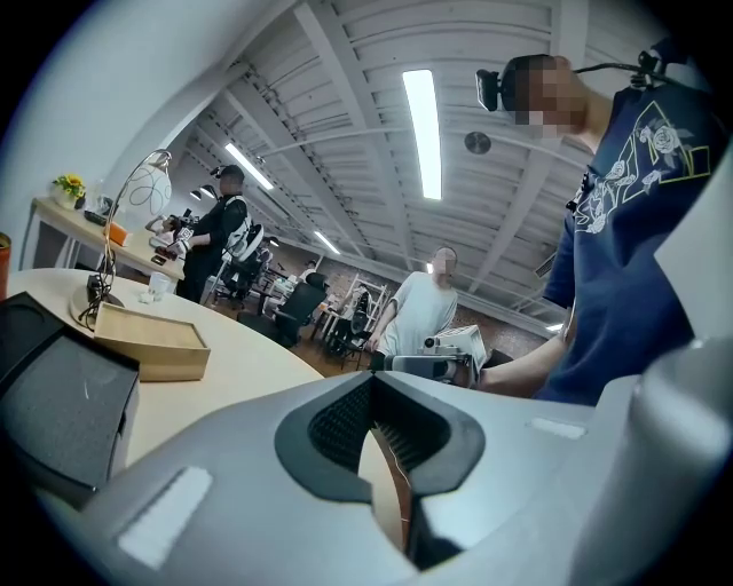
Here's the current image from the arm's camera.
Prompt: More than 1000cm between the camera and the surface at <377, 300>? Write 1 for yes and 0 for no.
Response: 0

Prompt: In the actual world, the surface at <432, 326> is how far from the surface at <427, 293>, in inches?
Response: 9.4in

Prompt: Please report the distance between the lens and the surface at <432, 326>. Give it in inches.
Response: 44.9in

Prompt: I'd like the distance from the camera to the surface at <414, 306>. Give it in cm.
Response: 118.9cm

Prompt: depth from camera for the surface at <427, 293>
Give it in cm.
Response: 120.4cm

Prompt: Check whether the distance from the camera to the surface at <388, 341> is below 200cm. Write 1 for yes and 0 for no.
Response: 1

